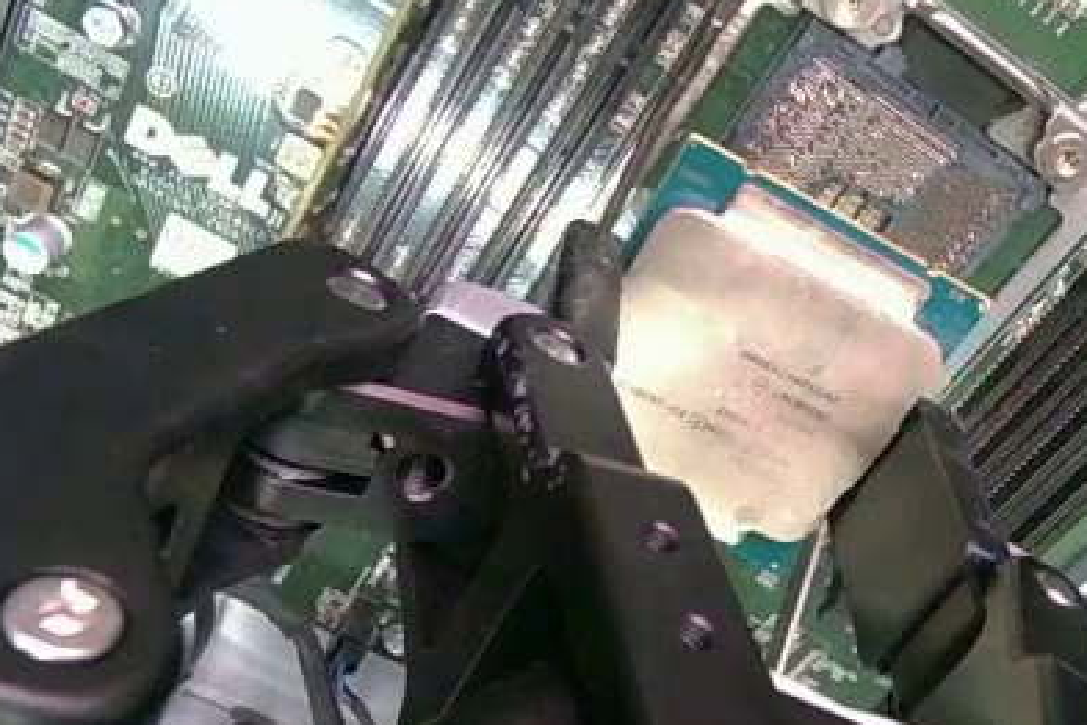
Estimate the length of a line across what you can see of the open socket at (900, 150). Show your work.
Actual size: about 5.5 cm
Edge pixels: (766, 76), (1030, 222)
Size in the image = sqrt((1030 - 766)^2 + (222 - 76)^2) = 302 px
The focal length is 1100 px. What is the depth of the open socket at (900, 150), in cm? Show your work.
Distance from the camera = focal length * actual size / size in the image = 1100 * 5.5 / 302 = 20.0 cm
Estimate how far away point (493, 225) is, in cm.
19.7
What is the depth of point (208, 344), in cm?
8.7
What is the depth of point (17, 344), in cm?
7.6
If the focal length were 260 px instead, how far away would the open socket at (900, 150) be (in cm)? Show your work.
Distance from the camera = focal length * actual size / size in the image = 260 * 5.5 / 302 = 4.7 cm
